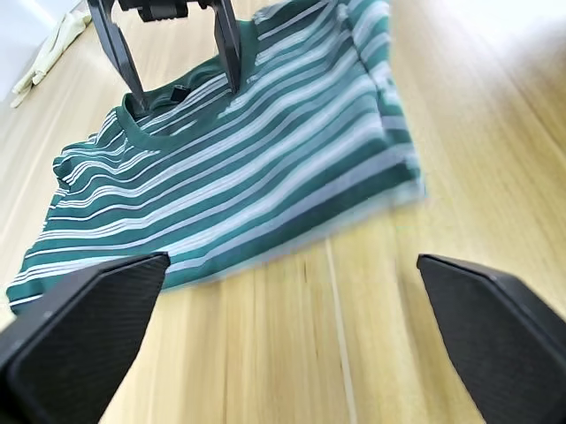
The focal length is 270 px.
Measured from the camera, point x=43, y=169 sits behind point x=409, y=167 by 0.22 metres.
